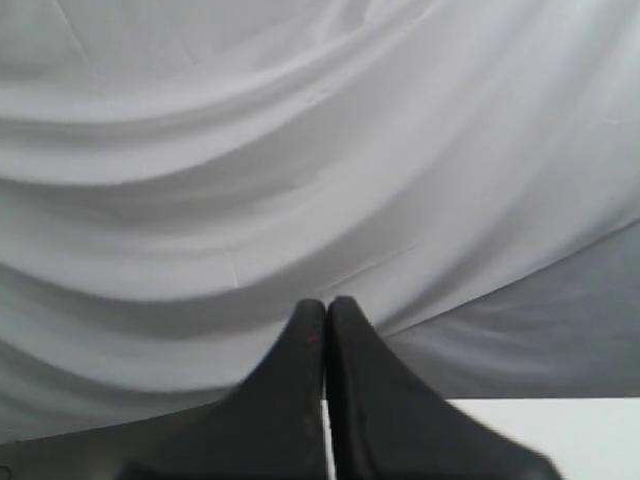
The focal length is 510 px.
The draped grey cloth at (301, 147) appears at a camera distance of 55.0 cm.
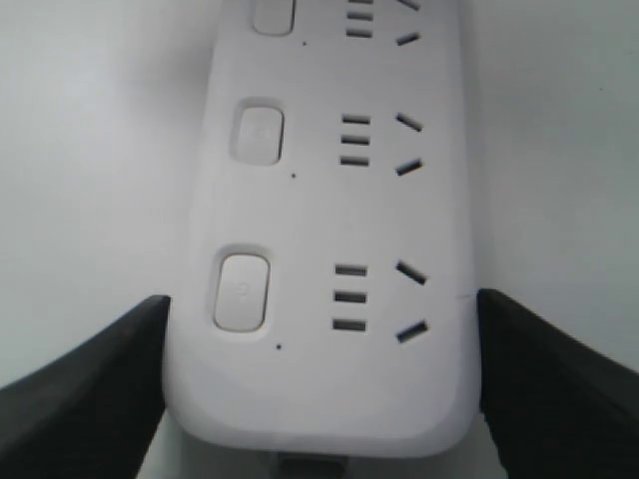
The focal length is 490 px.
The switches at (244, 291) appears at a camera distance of 10.7 cm.
